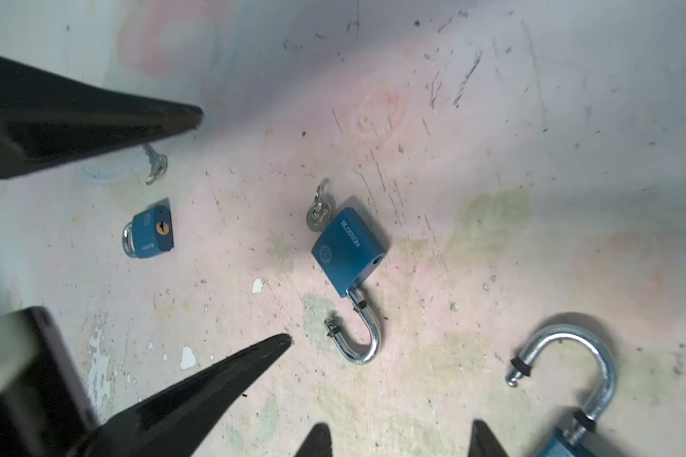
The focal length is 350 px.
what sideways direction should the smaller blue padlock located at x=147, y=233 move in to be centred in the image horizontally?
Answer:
right
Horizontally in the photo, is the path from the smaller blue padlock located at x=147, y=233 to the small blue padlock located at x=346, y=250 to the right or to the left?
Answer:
right
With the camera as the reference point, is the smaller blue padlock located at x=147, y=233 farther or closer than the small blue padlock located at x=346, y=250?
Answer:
farther
